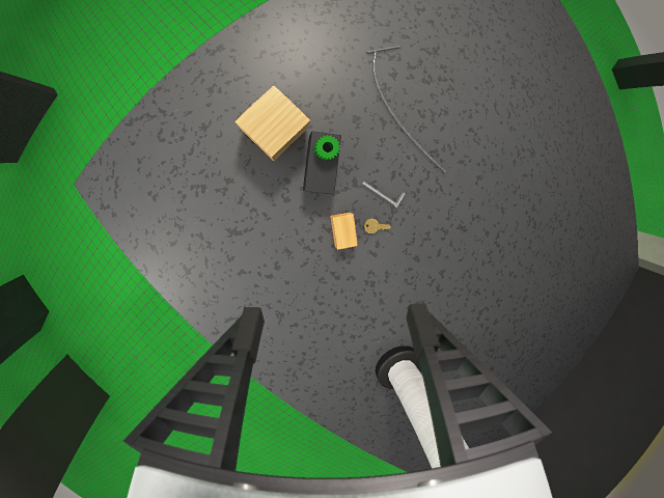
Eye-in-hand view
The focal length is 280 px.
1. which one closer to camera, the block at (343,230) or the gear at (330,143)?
Pretty sure it's the gear.
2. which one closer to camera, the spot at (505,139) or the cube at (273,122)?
Pretty sure it's the cube at (273,122).
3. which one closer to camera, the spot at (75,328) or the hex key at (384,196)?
Pretty sure it's the hex key at (384,196).
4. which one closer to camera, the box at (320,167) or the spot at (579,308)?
Pretty sure it's the box at (320,167).
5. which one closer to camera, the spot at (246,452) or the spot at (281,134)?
Pretty sure it's the spot at (281,134).
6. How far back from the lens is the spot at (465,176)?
Maybe 41.6 cm.
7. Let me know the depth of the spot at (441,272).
It's roughly 45.0 cm from the lens.
